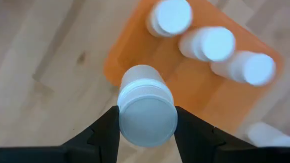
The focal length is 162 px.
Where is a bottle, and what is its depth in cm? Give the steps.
Position in the image: (146, 112)
Endpoints: (118, 108), (173, 103)
Size in the image = √((173 - 118)² + (108 - 103)²) = 55 px
Real size ≈ 3.2 cm
Depth = focal length × real size / size in the image = 162 × 3.2 / 55 = 9.4 cm
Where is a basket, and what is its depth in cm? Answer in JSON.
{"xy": [135, 57], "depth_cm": 25.7}
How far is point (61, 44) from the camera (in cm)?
25.4
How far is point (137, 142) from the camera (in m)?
0.097
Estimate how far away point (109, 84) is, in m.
0.269
